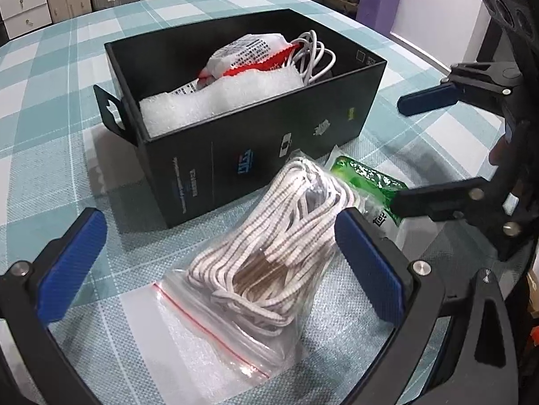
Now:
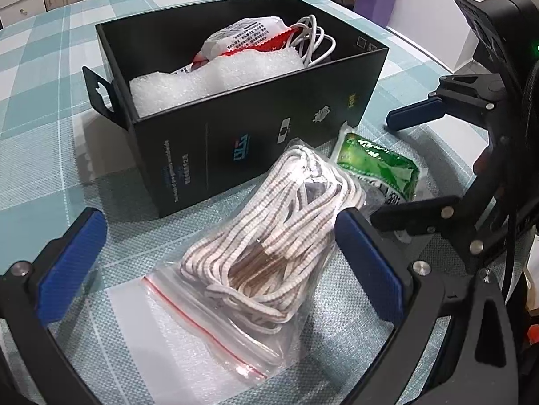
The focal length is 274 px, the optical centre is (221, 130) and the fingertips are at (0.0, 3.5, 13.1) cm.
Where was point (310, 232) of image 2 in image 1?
[309, 241]
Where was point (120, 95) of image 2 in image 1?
[130, 113]
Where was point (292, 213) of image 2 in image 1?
[293, 222]
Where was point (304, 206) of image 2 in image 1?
[304, 216]
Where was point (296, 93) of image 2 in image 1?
[297, 109]
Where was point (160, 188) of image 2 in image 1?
[168, 200]
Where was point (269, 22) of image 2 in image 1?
[270, 38]
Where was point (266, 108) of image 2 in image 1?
[268, 124]
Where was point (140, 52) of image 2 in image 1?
[148, 70]
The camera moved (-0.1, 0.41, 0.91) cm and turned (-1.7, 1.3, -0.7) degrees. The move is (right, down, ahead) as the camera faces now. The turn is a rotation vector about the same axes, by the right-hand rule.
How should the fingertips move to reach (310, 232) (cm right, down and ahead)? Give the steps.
Match in image 1: (309, 241)
Lens distortion: too large to triangulate
Depth by eye ≈ 11.5 cm
Right of the camera ≈ 4.1 cm
Down from the camera ≈ 4.7 cm
Offset = (right, down, depth) − fingertips = (4.1, 4.7, 11.5) − (0.0, 3.5, 13.1) = (4.1, 1.2, -1.6) cm
Between the fingers? maybe
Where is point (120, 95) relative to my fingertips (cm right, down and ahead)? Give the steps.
Match in image 1: (130, 113)
Lens distortion: too large to triangulate
Depth by eye ≈ 11.8 cm
Right of the camera ≈ -4.6 cm
Down from the camera ≈ -1.6 cm
Offset = (right, down, depth) − fingertips = (-4.6, -1.6, 11.8) − (0.0, 3.5, 13.1) = (-4.6, -5.1, -1.3) cm
Between the fingers? no
